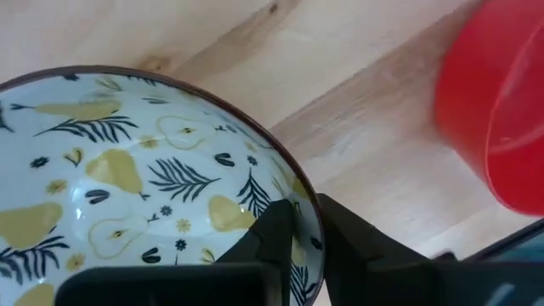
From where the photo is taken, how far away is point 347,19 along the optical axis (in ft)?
0.390

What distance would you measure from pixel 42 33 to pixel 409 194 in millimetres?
199

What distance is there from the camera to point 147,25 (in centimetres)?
10.9

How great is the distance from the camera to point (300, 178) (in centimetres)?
8.3

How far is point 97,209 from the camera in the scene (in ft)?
0.384

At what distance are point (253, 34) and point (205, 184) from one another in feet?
0.220

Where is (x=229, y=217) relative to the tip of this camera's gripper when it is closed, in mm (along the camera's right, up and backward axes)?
(-30, -8, -11)

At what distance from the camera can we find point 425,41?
128 millimetres

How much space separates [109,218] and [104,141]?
3.8 cm

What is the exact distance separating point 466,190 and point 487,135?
0.098 meters

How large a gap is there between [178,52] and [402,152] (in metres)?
0.127

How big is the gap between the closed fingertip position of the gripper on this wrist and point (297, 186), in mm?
26

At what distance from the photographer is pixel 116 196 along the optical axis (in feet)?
0.384

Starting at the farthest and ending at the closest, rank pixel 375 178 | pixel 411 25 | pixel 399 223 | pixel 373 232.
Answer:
pixel 399 223 > pixel 375 178 > pixel 411 25 > pixel 373 232

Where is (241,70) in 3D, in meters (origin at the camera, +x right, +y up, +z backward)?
(-0.014, 0.038, -0.122)

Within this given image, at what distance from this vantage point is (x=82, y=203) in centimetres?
11.4

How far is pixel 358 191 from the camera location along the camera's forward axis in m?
0.165

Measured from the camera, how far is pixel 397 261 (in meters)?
0.058

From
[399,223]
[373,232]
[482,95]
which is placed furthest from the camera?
[399,223]

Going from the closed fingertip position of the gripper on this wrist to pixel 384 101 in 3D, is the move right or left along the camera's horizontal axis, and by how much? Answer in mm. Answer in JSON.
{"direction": "right", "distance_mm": 46}

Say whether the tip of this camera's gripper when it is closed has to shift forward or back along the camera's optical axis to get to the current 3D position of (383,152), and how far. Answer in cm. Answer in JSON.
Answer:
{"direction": "forward", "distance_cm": 4.5}

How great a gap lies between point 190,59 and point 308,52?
0.051 meters

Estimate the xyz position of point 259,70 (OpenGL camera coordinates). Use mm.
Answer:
(-7, 39, -123)

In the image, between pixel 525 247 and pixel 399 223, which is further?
pixel 525 247

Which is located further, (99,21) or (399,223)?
(399,223)

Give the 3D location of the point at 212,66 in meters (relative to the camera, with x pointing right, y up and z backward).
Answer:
(-0.027, 0.039, -0.120)

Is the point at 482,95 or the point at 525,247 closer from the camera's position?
the point at 482,95
